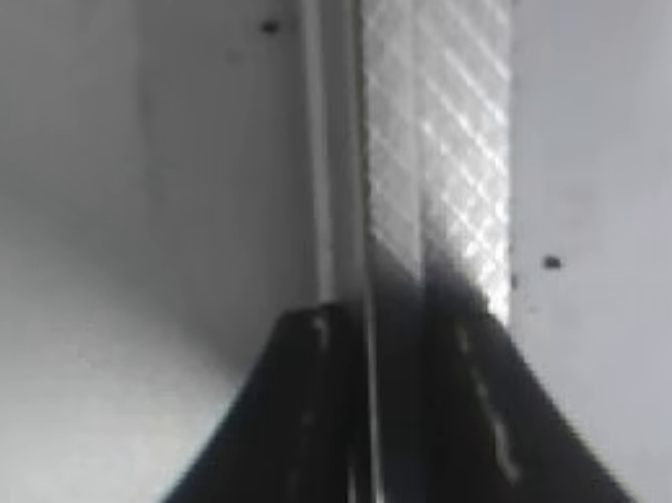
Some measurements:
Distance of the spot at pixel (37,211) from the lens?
~11.4 centimeters
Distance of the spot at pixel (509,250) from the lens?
~11.8 centimeters
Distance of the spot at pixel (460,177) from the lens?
~11.3 centimeters
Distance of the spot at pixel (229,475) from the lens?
~9.2 centimeters
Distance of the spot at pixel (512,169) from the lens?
~12.3 centimeters
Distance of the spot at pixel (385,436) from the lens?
~12.4 centimeters
